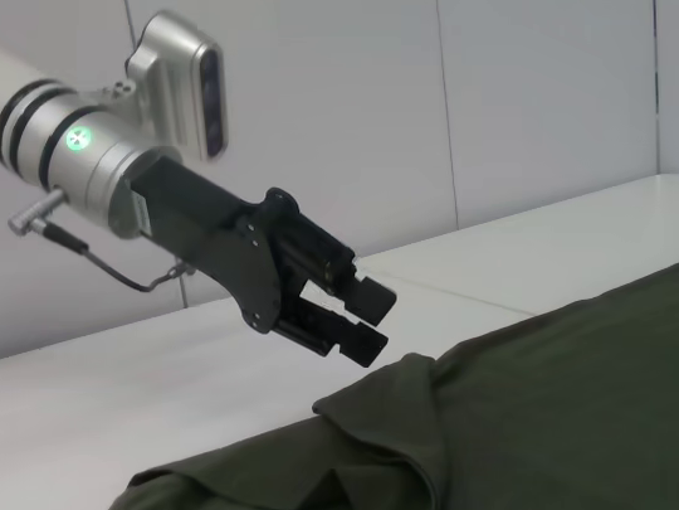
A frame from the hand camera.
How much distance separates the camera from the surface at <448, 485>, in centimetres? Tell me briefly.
The surface at <448, 485> sits 39.9cm from the camera.
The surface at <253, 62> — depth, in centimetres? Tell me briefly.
The surface at <253, 62> sits 83.7cm from the camera.
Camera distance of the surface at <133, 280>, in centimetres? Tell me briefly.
The surface at <133, 280> lies at roughly 81.4cm from the camera.
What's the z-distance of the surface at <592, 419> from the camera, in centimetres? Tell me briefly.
The range from the camera to the surface at <592, 419> is 44.8cm.
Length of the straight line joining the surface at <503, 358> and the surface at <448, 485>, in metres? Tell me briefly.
The surface at <448, 485> lies at a distance from the surface at <503, 358> of about 0.176m.
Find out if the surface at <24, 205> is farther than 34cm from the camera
yes
